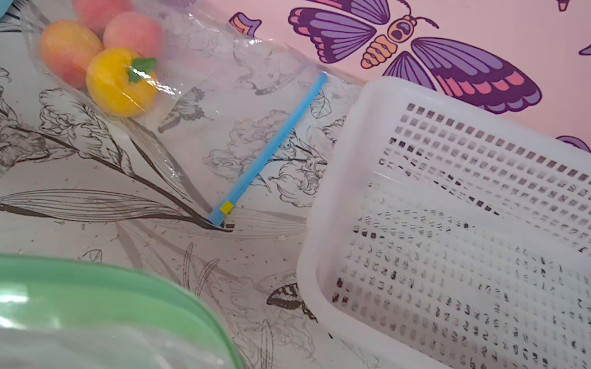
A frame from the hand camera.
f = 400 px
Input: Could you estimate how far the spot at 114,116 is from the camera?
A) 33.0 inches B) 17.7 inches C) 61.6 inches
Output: B
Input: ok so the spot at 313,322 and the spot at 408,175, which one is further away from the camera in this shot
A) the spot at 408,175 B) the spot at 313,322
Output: A
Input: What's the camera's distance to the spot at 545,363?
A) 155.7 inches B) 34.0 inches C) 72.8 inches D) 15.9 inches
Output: D
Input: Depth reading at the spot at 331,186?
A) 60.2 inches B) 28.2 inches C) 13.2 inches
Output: C
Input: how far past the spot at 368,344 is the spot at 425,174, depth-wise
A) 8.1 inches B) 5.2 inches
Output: A
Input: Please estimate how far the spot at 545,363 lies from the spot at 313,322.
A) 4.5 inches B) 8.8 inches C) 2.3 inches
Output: B
